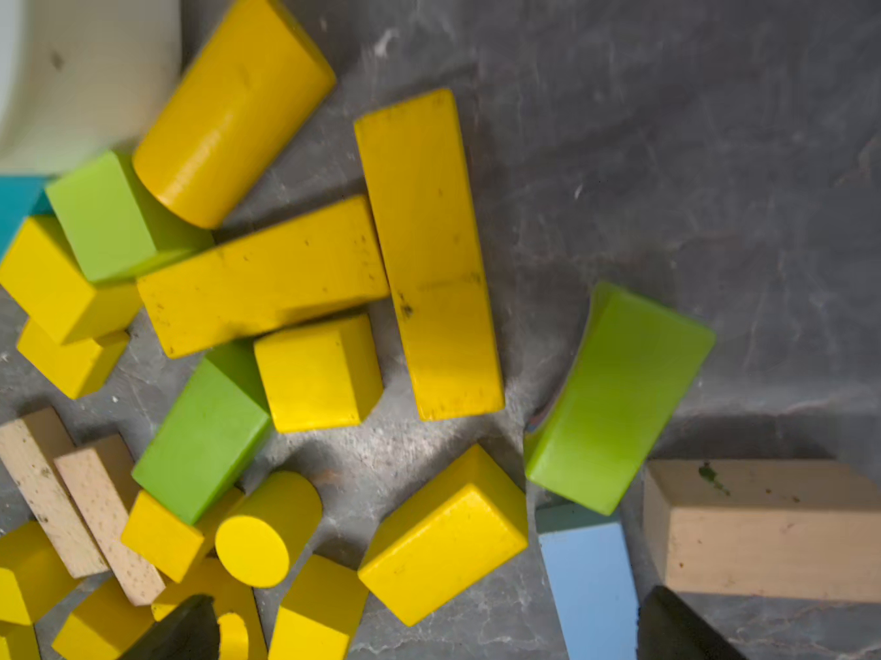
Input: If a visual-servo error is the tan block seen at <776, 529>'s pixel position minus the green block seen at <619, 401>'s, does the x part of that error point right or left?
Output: right
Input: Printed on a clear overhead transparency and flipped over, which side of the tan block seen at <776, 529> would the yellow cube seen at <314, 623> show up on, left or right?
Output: right
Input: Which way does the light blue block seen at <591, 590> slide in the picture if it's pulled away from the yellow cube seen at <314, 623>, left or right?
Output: right
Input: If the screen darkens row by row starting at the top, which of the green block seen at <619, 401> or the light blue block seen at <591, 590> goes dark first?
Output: the green block
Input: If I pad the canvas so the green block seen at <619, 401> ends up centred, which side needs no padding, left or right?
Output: left
